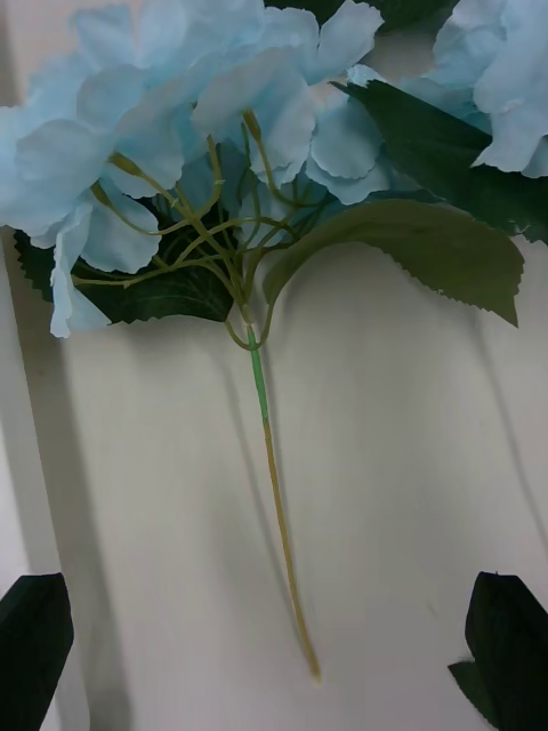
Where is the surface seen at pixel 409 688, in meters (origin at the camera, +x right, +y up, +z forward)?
(0.071, -0.166, 0.227)

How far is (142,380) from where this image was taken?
205 millimetres

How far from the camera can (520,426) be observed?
0.234 metres

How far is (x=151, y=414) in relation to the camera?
0.676 feet

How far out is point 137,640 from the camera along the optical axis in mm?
207

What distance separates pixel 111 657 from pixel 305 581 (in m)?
0.096

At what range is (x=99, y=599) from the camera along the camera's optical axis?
0.204m

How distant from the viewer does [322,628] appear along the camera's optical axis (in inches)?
8.65

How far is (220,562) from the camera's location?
0.212 metres

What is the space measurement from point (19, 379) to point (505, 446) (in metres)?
0.232

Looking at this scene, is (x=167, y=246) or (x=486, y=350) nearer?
(x=167, y=246)

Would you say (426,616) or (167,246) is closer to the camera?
(167,246)

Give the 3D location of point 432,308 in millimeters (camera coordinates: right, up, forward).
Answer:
(81, 29, 226)

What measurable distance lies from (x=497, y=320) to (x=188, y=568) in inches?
7.77

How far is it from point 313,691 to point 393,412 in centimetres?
14.4

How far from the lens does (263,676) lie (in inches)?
8.49

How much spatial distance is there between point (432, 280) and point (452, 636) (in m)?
0.184

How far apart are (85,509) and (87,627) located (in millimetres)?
55

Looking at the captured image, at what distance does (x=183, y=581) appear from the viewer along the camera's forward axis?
0.209 m

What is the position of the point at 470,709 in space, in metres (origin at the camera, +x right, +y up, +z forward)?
(0.105, -0.181, 0.233)
